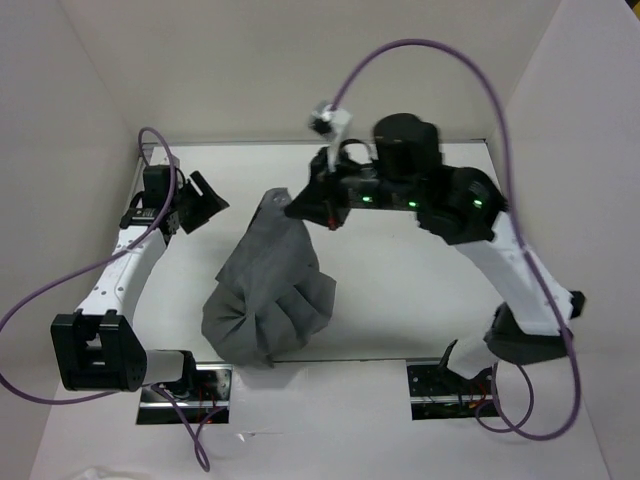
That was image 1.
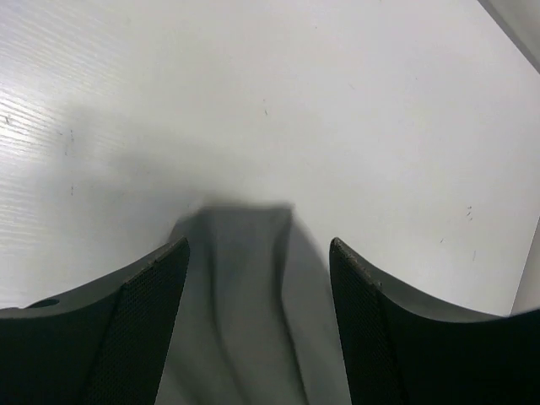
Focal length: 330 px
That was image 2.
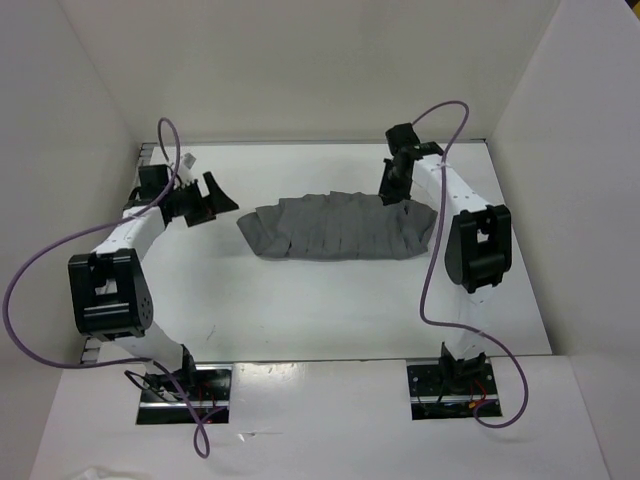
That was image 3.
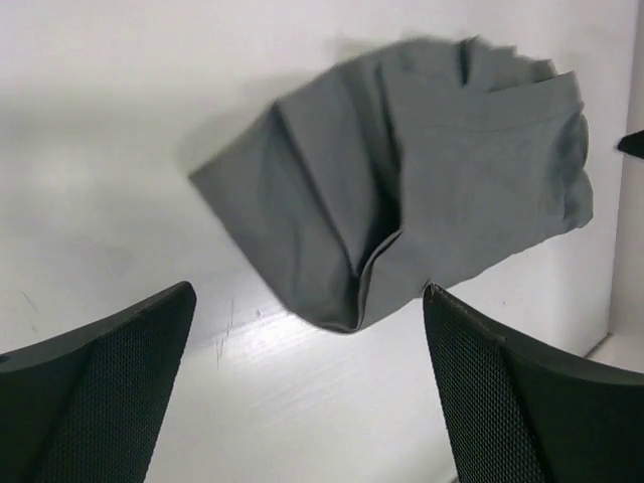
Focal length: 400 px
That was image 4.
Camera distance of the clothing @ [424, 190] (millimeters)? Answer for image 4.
307 mm
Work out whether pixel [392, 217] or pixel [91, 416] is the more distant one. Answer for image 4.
Pixel [392, 217]
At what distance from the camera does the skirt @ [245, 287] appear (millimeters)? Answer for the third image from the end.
351 mm
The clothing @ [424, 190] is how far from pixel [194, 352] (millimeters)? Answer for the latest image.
202 mm
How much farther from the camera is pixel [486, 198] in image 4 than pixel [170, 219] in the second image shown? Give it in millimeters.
86 mm
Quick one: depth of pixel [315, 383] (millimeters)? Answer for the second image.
432 mm
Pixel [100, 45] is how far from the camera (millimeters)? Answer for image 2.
251 mm
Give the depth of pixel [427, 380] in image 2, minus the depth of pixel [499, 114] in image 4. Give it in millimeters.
-329 mm
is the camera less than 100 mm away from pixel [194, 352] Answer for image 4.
No
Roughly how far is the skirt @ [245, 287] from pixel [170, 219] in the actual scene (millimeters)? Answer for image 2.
111 mm
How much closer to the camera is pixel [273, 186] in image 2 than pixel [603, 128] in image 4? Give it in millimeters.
278 mm
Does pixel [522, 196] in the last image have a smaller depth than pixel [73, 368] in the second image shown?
No
